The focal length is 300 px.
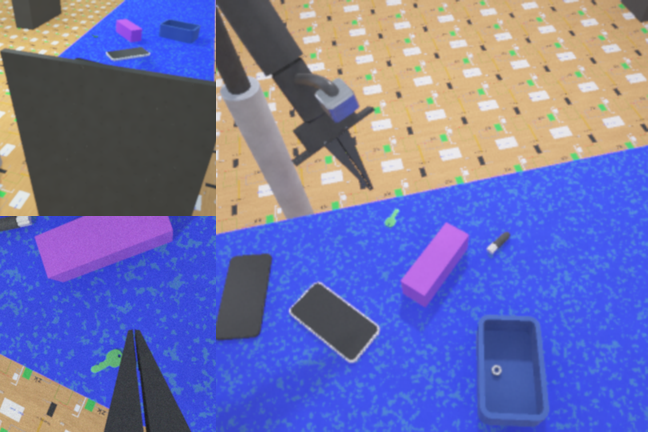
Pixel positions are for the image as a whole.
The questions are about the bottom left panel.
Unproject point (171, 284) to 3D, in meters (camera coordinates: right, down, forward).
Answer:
(0.070, -0.043, 0.332)

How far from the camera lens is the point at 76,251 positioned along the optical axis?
11.98 inches

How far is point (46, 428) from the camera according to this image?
1.03 meters

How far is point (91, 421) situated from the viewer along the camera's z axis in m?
1.00

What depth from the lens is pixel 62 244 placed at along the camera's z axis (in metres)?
0.31

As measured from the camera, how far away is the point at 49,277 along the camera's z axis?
0.31 meters

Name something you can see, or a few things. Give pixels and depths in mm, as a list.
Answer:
- key (109, 361): 346 mm
- plug (10, 222): 351 mm
- block (106, 237): 298 mm

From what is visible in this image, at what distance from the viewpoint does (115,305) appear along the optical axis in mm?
345

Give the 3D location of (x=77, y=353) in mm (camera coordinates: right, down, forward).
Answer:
(-36, 35, 357)

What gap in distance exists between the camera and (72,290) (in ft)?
1.16

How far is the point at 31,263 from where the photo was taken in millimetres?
364
